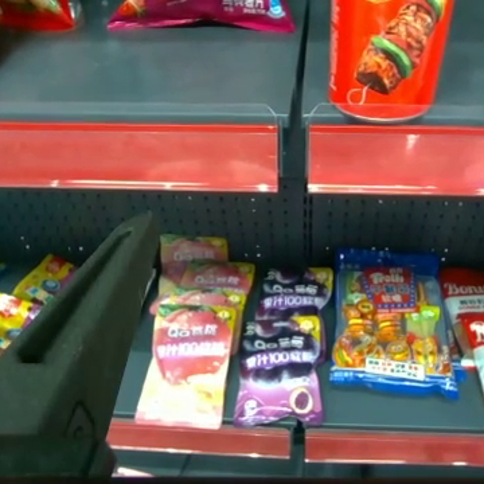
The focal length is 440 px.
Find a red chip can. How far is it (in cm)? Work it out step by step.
Location: (389, 32)
Endpoints: (331, 61), (441, 61)
Apparent span = 441 - 331 = 110 px
Actual span ≈ 6.1 cm
Distance = focal length × actual span / apparent span = 440 × 6.1 / 110 = 24.4 cm
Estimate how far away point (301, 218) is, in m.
0.68
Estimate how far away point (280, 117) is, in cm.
25.6
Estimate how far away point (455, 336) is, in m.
0.61
